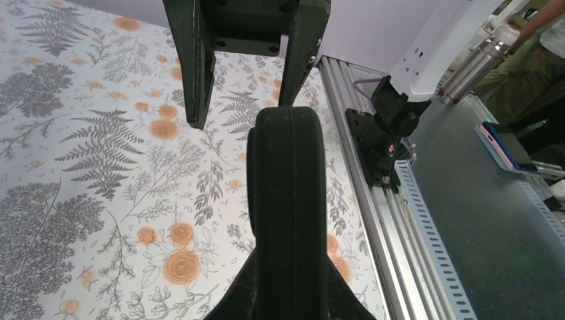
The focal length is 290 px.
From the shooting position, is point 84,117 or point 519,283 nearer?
point 84,117

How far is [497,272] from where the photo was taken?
0.488 meters

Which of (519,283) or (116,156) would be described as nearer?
(116,156)

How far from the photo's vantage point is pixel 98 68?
18.68 inches

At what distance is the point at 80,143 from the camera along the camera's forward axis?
382 mm

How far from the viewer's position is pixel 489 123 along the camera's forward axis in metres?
0.770

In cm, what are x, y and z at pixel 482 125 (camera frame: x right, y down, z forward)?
(53.7, -9.3, 77.4)

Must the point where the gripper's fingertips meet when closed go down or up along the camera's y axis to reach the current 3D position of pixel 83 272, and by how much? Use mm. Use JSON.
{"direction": "down", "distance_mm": 82}

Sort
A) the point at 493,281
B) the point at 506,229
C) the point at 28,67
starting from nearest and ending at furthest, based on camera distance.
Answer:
the point at 28,67, the point at 493,281, the point at 506,229

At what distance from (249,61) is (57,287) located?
52.0 centimetres

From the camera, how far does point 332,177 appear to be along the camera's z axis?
0.503 m

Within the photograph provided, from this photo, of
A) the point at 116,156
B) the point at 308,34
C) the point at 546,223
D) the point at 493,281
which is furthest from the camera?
the point at 546,223

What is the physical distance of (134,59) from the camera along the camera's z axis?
51.8cm

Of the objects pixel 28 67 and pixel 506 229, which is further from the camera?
pixel 506 229

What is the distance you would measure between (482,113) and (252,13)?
0.955 meters

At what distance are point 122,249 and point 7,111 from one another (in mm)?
252

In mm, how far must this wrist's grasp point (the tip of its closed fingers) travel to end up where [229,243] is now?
290

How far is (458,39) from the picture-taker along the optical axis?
381 millimetres

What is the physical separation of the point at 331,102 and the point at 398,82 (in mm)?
211

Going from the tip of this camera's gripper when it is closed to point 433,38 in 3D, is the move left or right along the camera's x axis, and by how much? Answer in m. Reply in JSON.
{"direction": "right", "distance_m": 0.207}

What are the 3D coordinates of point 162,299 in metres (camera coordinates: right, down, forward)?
(-0.128, 0.148, 0.303)

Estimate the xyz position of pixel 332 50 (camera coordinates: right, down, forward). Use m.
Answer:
(0.130, -0.289, 0.764)

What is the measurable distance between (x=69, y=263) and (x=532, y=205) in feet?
2.858

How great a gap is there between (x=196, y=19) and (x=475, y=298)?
52.8 cm

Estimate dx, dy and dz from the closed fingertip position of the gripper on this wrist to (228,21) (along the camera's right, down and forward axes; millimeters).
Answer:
(-41, -132, 108)

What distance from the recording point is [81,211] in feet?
1.082

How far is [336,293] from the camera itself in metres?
0.064
